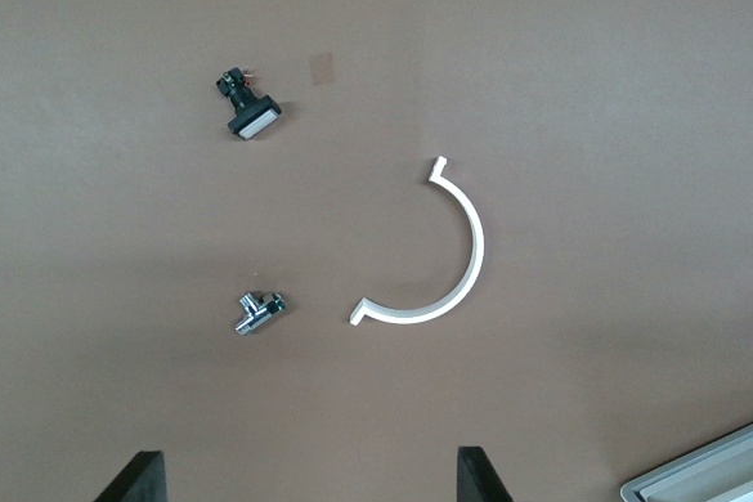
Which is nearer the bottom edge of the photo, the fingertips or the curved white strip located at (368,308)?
The fingertips.
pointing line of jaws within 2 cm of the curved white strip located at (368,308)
No.
